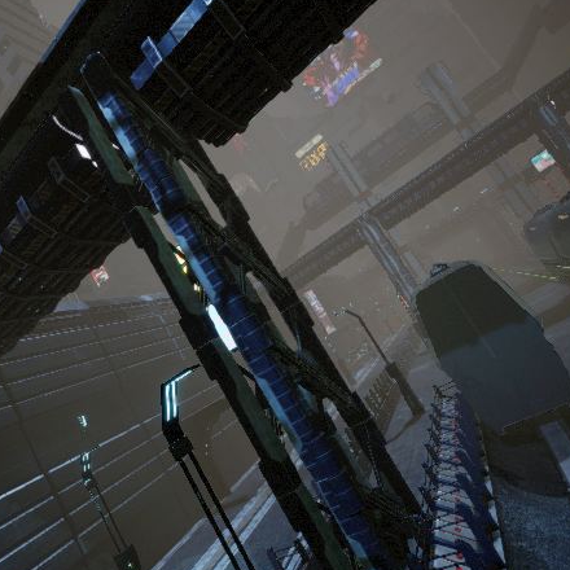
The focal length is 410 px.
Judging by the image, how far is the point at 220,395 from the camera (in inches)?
1121

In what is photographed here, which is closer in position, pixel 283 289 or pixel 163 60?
pixel 163 60

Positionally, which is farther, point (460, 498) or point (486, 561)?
point (460, 498)

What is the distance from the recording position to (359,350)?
53.8 m

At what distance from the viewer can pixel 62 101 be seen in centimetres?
833

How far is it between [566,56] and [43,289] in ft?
347

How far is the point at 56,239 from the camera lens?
9304mm

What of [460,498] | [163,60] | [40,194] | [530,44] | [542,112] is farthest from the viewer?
[530,44]

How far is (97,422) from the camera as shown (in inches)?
745

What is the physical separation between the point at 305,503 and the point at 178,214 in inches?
220

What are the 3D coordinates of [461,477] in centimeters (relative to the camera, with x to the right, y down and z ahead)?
(357, 398, 876)

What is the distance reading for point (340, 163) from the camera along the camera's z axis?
198 feet

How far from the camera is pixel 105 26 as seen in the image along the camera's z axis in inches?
308

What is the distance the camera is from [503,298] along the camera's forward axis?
42.0 feet

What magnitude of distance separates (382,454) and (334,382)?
1813 millimetres

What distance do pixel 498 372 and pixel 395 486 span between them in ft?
18.8

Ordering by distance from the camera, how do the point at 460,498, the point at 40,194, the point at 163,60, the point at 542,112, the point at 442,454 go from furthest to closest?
the point at 542,112 > the point at 442,454 > the point at 460,498 > the point at 40,194 > the point at 163,60

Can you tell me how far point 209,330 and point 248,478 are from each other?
19.7 meters

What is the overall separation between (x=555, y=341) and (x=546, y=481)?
1413cm

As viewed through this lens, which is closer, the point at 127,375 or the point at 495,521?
the point at 495,521

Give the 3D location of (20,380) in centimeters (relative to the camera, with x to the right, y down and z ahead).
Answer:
(-1179, 422, 1682)

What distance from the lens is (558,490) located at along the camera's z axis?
10747mm

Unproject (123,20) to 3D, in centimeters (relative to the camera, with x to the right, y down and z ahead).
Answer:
(-293, -472, 750)
